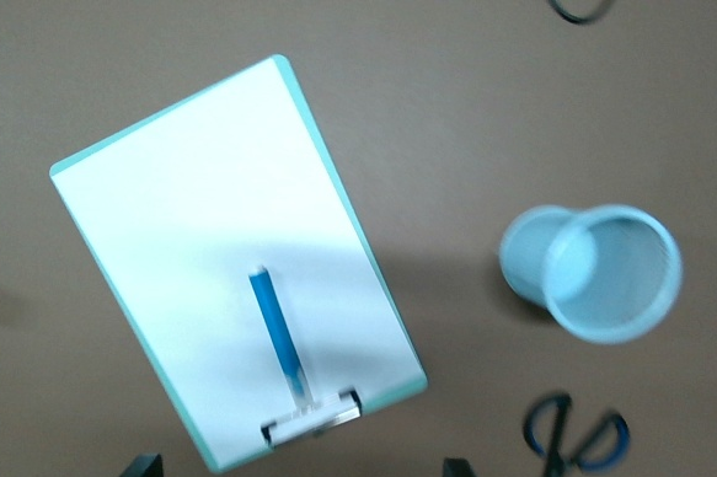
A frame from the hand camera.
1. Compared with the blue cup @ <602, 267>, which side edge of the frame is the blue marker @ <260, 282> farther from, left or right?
right
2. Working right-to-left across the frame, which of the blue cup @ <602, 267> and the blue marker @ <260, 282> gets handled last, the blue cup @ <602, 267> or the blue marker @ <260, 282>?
the blue marker
